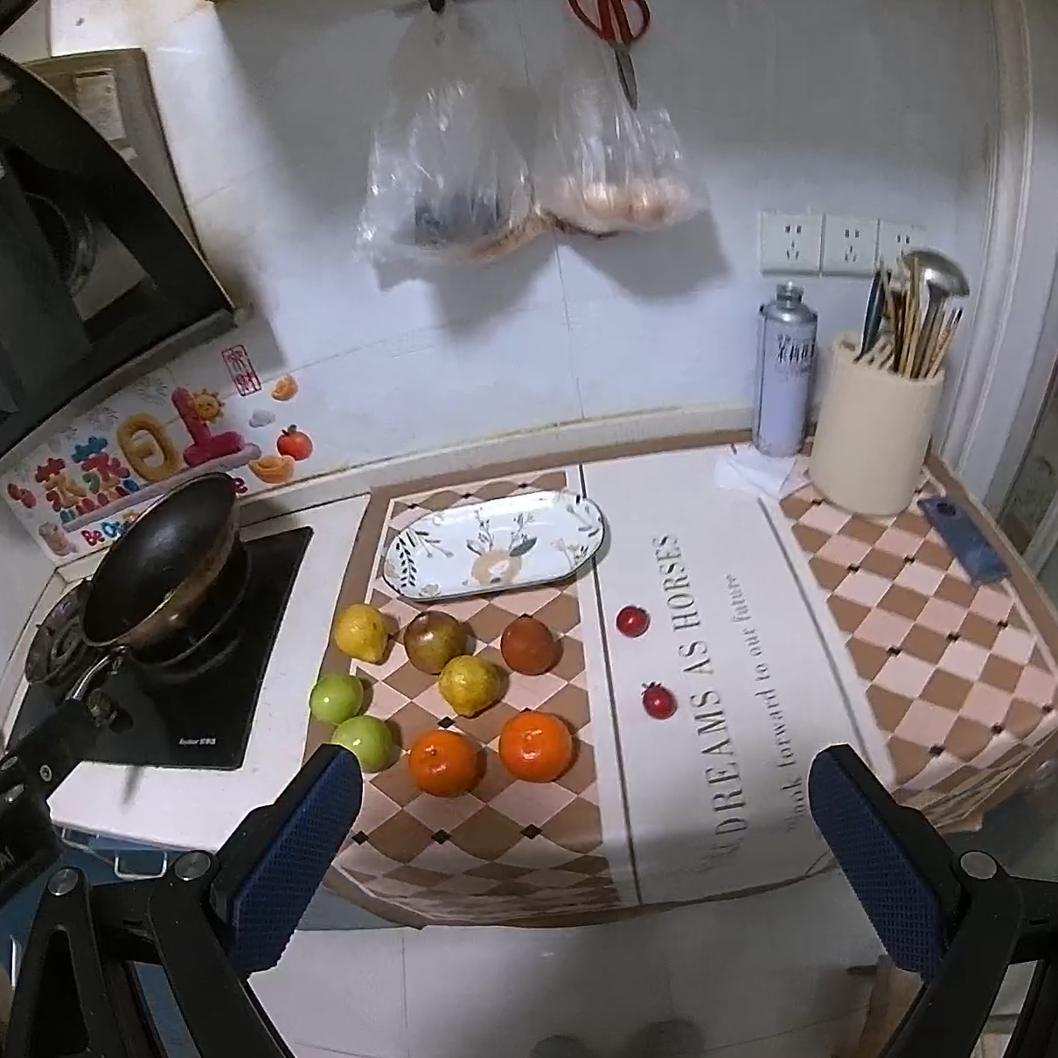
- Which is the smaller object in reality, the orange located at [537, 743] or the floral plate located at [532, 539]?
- the orange
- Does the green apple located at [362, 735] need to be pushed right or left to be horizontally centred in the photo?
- right
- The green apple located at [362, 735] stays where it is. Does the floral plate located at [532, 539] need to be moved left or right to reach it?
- left
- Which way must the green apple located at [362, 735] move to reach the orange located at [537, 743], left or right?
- right
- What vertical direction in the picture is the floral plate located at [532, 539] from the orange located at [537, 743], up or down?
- up
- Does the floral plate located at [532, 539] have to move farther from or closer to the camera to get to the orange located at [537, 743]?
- closer
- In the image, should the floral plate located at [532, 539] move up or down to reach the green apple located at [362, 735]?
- down
